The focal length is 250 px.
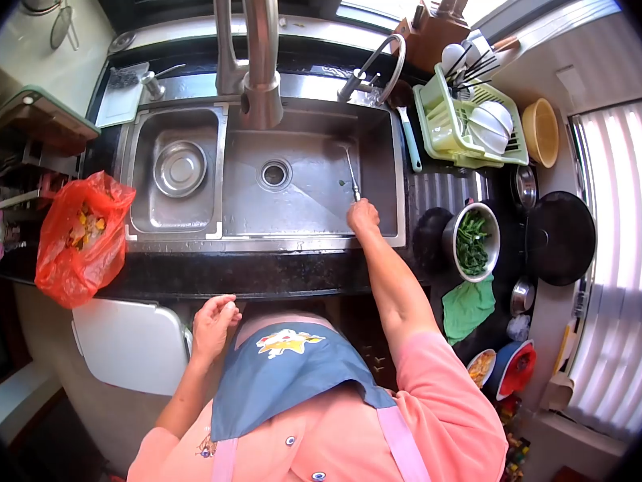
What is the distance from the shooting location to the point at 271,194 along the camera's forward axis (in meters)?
0.76

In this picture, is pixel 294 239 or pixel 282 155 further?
pixel 282 155

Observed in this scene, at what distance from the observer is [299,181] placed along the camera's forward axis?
77.7 centimetres

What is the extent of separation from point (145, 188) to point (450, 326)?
3.283 feet

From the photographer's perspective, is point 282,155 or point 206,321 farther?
point 282,155

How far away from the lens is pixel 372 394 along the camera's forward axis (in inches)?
9.87

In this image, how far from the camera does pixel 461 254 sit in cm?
61.3

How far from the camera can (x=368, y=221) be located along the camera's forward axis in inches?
22.23

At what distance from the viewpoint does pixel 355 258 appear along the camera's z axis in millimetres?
604

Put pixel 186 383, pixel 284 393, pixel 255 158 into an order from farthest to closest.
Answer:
pixel 255 158, pixel 186 383, pixel 284 393

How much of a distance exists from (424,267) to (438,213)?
0.17 metres

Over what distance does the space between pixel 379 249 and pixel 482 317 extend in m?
0.57

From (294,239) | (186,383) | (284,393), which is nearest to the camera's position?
(284,393)

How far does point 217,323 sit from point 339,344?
8.37 inches

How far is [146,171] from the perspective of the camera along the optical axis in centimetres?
54.1

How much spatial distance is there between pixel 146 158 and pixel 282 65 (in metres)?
0.45

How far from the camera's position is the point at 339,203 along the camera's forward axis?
815 mm

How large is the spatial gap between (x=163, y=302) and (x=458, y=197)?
5.273 ft

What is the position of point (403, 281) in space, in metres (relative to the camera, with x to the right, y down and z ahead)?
(0.142, 0.071, 0.406)

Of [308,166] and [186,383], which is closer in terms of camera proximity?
[186,383]

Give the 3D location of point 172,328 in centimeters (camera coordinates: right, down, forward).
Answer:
(-33.9, 20.2, 46.5)

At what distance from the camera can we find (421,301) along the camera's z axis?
1.207ft

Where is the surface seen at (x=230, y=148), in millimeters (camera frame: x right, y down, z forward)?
(-285, -290, 703)
